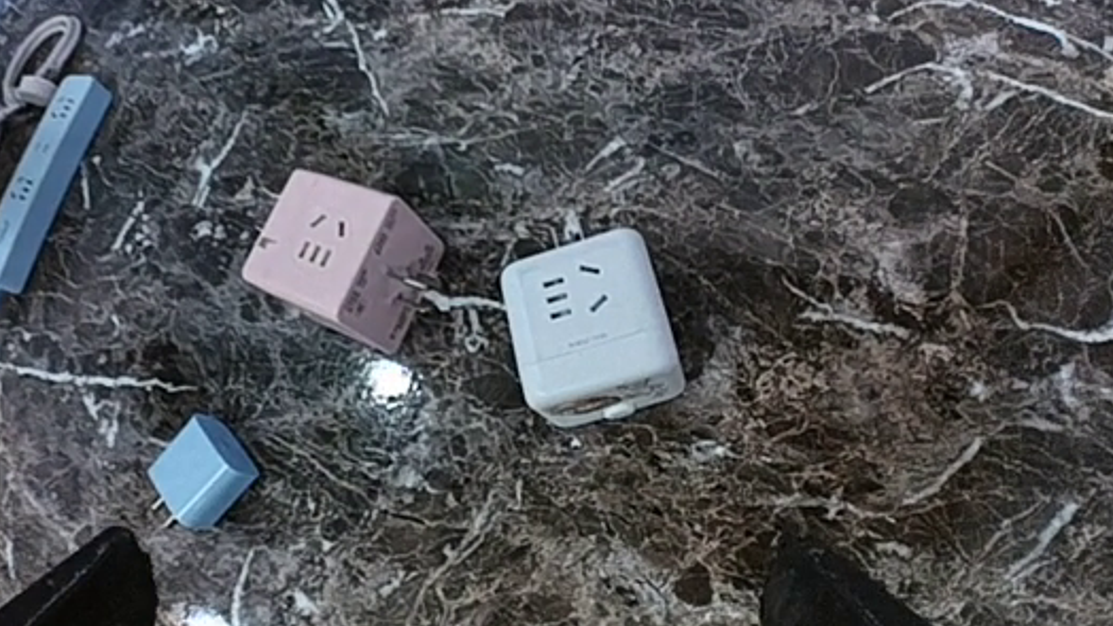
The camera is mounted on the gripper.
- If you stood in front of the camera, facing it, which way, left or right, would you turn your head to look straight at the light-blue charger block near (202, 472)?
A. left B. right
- B.
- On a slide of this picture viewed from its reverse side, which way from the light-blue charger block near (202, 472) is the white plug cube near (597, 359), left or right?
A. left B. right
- A.
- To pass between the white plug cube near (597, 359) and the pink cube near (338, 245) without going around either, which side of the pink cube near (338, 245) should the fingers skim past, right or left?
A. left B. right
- B.
